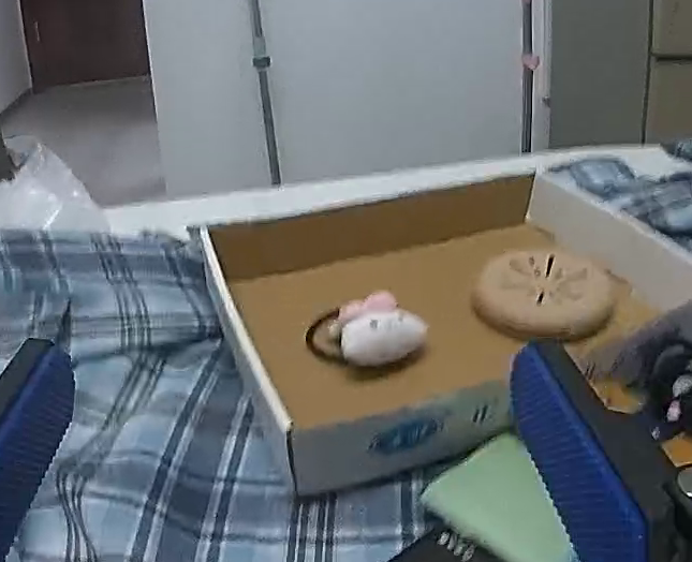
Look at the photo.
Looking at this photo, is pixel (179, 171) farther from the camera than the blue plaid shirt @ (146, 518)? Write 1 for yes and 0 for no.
1
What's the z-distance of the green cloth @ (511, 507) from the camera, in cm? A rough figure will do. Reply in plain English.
From the viewpoint of this photo, the green cloth @ (511, 507) is 24cm away.
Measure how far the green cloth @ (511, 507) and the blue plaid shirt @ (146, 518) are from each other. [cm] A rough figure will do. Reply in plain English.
From the green cloth @ (511, 507) to the blue plaid shirt @ (146, 518) it is 14cm.
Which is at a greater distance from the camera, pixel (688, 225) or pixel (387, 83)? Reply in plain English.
In terms of distance to the camera, between pixel (688, 225) and pixel (387, 83) the larger belongs to pixel (387, 83).
